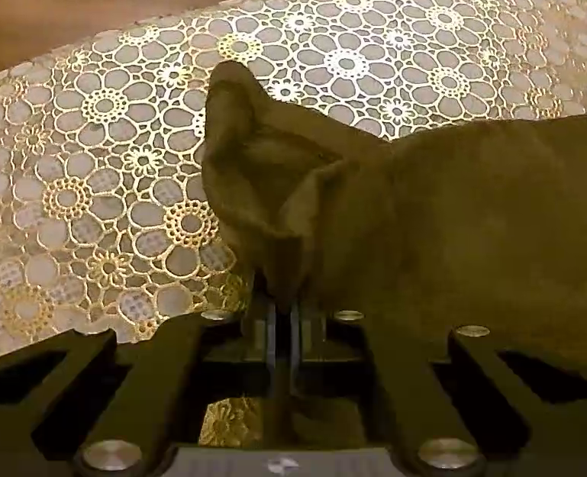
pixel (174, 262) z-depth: 0.194 m
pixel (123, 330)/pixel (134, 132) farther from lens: Pixel (134, 132)
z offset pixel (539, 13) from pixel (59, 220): 0.076 m
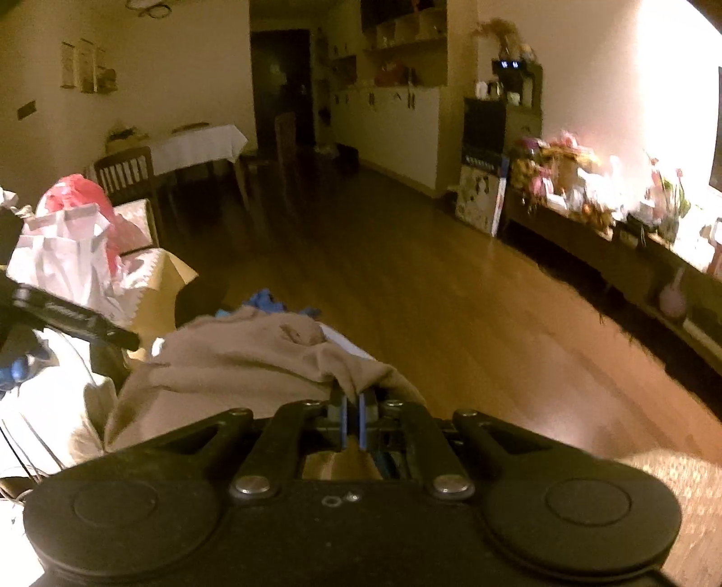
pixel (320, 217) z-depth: 2.396 m
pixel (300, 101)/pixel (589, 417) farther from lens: Pixel (300, 101)
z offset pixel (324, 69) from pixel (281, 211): 1.521 m
